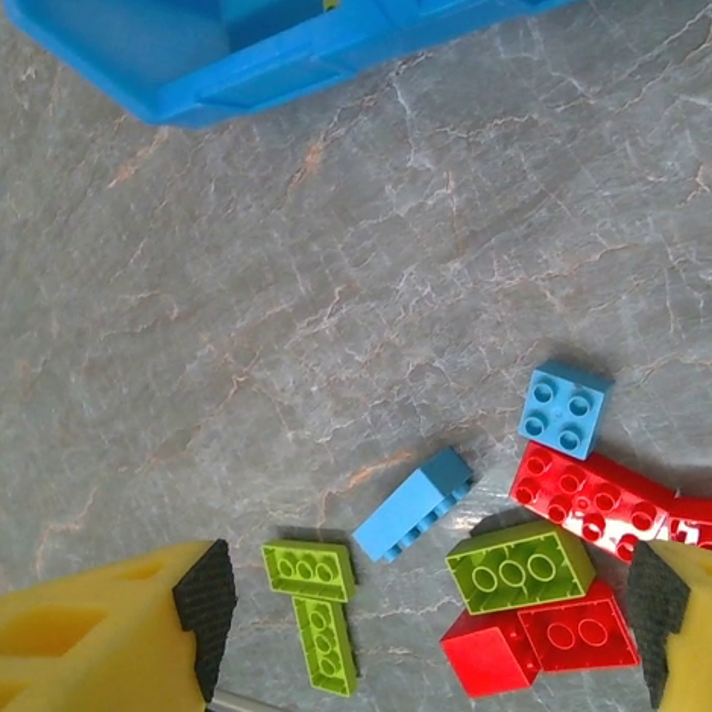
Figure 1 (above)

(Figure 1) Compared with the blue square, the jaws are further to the left in the image.
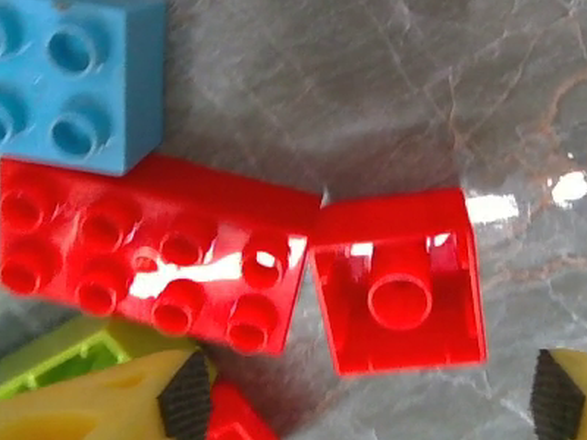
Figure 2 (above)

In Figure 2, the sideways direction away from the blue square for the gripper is right.
